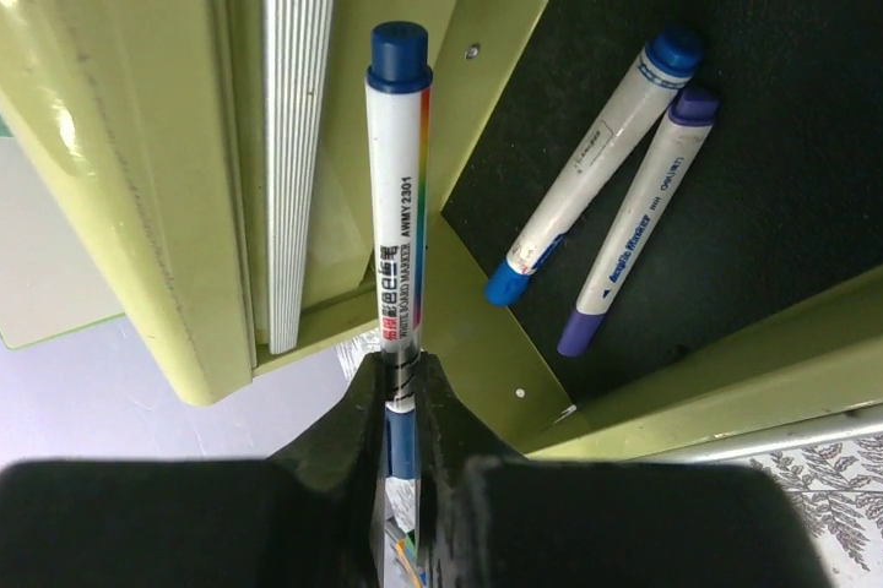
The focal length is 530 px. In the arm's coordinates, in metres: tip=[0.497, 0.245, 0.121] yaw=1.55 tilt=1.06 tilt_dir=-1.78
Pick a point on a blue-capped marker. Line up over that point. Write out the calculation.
Blue-capped marker: pixel (397, 208)
Going straight down, the gripper lands at: (652, 257)
Error right in the image ≈ 0.014 m, ignoring height (the point only appears left of the landing spot because of the viewpoint)
Error up in the image ≈ 0.060 m
Image right, in the arm's axes = (cos(yaw), sin(yaw)) = (cos(1.55), sin(1.55)) = (0.021, 1.000)
Image up, in the arm's axes = (-sin(yaw), cos(yaw)) = (-1.000, 0.021)
Move = error right × image right + error up × image up = 0.014 × (0.021, 1.000) + 0.060 × (-1.000, 0.021) = (-0.060, 0.015) m
New position = tip + move = (0.497, 0.245) + (-0.060, 0.015) = (0.437, 0.260) m
Distance to move = √((-0.060)² + 0.015²) = 0.062 m
Lined up before the move (within 0.02 m)? 0.062 ≥ 0.02, so no
